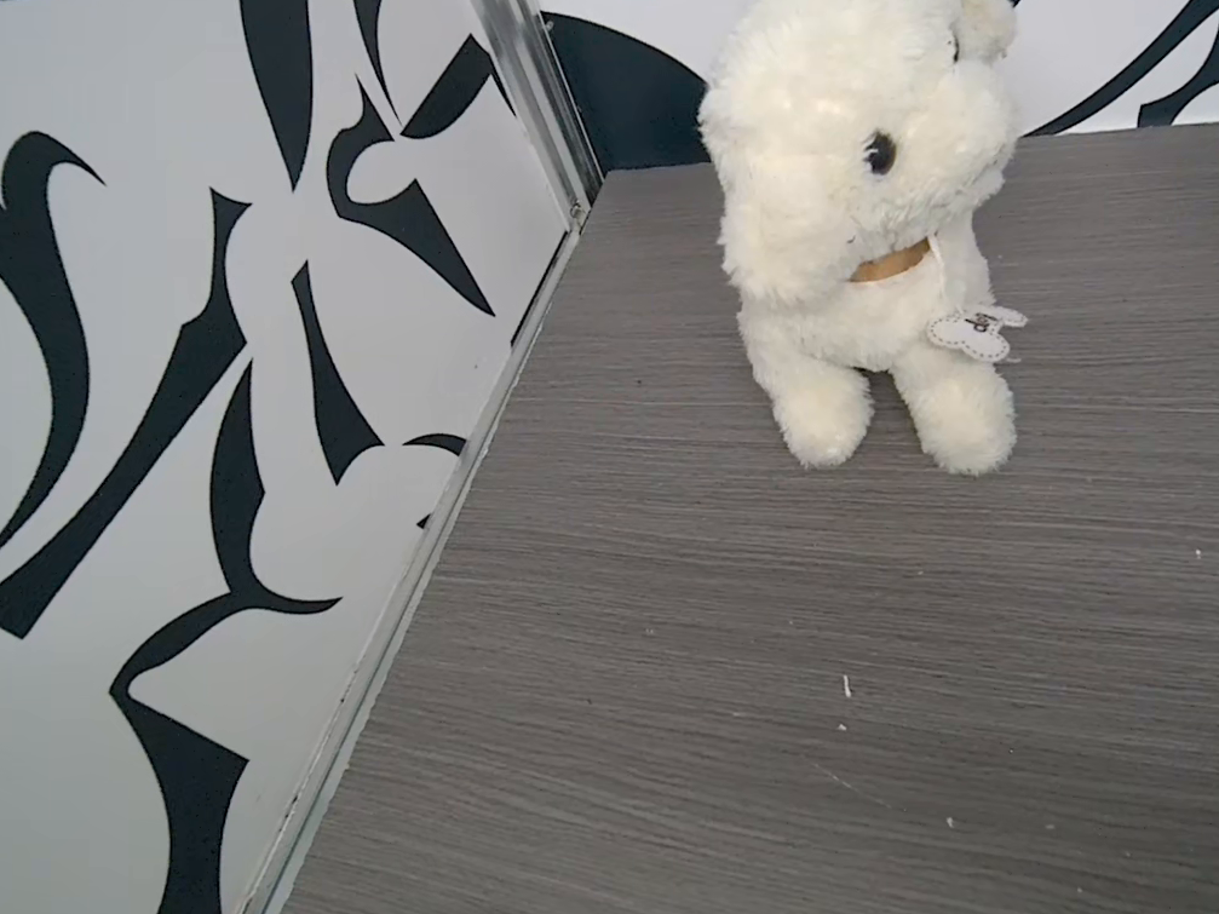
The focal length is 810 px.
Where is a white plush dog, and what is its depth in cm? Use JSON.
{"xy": [867, 189], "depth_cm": 29.2}
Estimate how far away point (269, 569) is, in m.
0.450
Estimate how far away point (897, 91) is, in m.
0.278
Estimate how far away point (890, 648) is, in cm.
36.9
